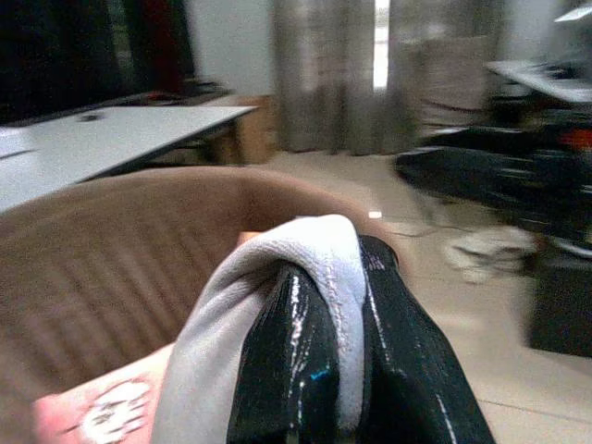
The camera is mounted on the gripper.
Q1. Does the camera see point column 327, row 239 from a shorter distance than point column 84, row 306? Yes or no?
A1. Yes

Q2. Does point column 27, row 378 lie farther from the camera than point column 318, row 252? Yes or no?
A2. Yes

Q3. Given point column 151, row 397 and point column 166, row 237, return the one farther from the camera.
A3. Point column 166, row 237

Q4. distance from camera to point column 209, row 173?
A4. Approx. 30.3 inches

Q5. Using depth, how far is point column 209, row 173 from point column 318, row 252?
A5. Approx. 28.6 inches

